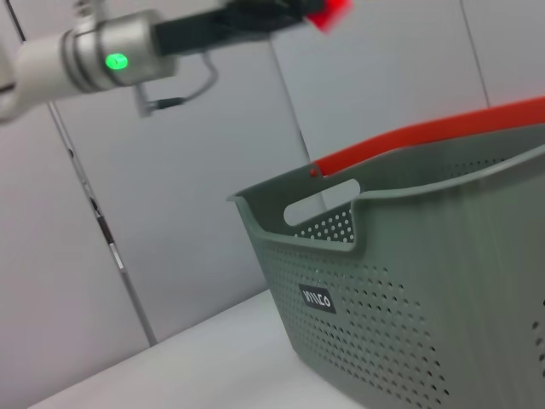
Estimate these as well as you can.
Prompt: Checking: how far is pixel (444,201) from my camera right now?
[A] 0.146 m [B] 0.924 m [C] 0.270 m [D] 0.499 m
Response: [C]

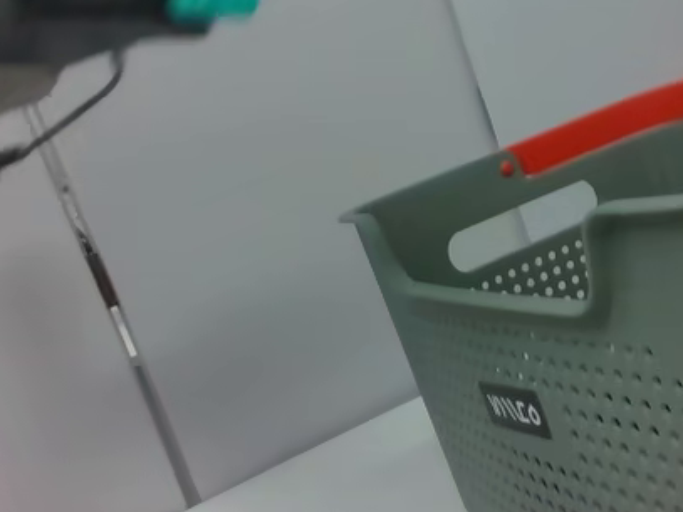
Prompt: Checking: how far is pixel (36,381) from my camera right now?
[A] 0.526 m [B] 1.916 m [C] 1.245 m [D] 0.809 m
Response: [D]

